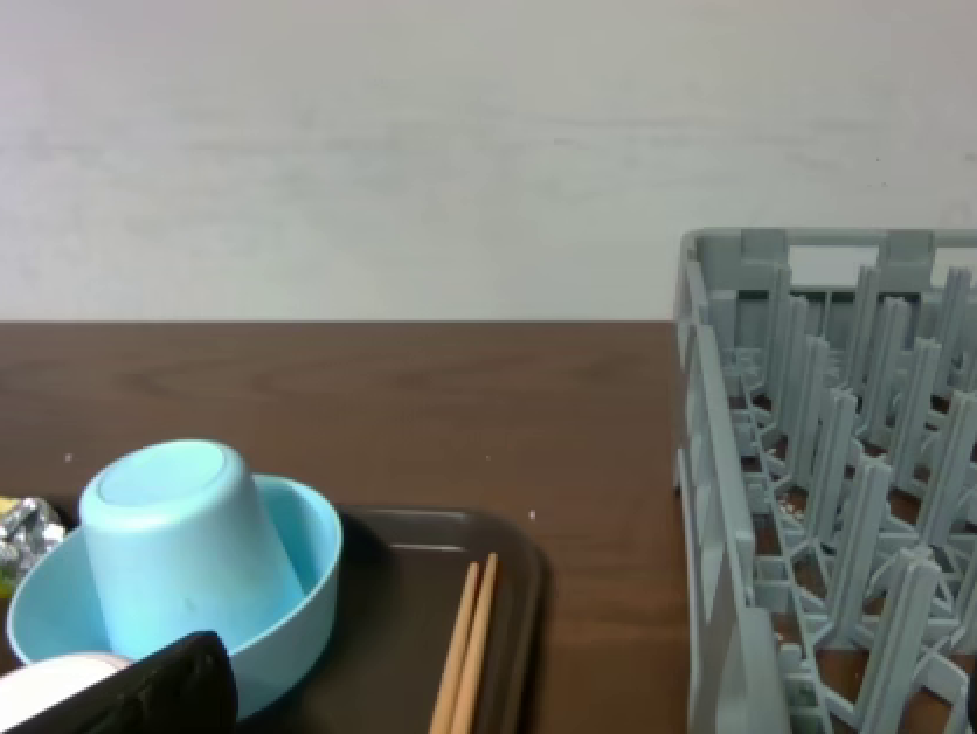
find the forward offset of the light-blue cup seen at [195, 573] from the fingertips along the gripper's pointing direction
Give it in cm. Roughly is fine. Approximately 15 cm
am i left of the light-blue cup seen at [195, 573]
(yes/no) No
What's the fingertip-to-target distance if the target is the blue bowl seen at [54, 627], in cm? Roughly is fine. Approximately 28 cm
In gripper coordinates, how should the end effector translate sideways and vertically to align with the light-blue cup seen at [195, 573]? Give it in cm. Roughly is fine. Left by 14 cm, then down by 9 cm
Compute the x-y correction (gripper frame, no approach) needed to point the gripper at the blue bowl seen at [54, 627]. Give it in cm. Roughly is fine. Left by 20 cm, then down by 12 cm
